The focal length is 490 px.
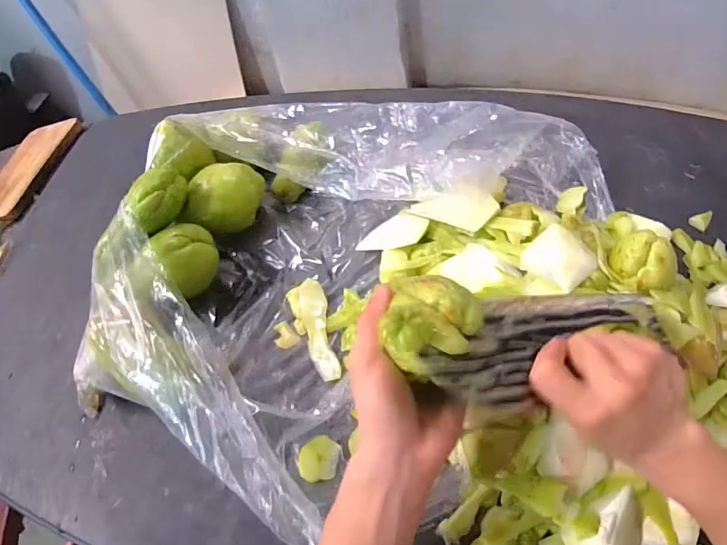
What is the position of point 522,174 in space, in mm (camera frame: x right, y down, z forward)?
(197, -127, 581)

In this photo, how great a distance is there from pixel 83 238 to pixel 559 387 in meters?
0.731

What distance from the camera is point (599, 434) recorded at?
0.252 m

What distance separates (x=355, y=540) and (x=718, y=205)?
23.32 inches

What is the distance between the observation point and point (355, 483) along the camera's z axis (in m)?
0.293

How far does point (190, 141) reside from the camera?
1.875 feet

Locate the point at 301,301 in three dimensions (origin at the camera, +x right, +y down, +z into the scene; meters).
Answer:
(-0.068, 0.031, 0.534)

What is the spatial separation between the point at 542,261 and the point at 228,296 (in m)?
0.362

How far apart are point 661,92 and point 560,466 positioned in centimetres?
139.5

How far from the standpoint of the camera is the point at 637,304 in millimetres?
349

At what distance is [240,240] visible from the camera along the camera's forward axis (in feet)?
2.011

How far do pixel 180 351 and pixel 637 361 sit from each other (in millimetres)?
380

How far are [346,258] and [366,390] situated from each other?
0.285 m

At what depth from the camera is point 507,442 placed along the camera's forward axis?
364 mm

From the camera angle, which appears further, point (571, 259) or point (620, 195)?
point (620, 195)

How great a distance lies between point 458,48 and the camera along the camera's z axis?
1400 mm

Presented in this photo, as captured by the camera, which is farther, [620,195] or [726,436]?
[620,195]

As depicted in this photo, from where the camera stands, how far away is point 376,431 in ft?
0.961

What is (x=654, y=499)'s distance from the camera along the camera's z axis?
328 millimetres

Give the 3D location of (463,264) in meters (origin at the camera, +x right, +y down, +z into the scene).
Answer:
(0.098, -0.008, 0.469)
